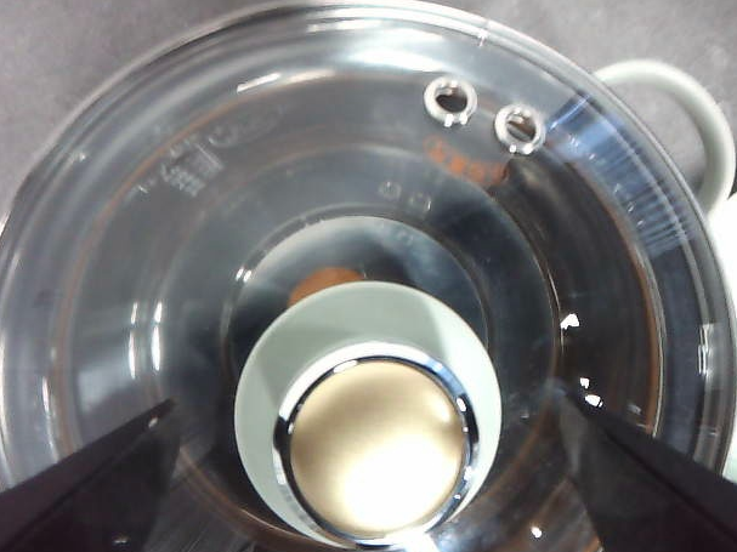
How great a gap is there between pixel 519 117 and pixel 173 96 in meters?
0.107

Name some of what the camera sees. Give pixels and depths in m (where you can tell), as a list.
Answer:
- potato (327, 283)
- lid knob (372, 432): 0.120 m

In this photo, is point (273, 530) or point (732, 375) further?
point (273, 530)

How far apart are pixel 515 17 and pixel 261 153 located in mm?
191

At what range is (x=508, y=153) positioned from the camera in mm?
191

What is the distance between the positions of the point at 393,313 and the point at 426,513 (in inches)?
1.79

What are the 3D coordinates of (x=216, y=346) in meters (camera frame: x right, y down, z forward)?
(-0.072, 0.033, 0.262)

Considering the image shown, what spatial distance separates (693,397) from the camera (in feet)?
0.610

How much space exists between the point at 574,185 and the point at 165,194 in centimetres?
14.5

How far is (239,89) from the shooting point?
17.5cm

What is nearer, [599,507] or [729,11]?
[599,507]

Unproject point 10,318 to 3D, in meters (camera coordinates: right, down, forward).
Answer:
(-0.111, 0.013, 0.174)

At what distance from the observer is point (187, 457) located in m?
0.254

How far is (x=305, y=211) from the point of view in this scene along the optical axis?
261 millimetres

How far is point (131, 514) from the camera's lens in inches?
3.99

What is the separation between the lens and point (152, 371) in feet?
0.776

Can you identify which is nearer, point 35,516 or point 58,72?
point 35,516

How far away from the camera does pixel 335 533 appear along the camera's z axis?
4.75 inches
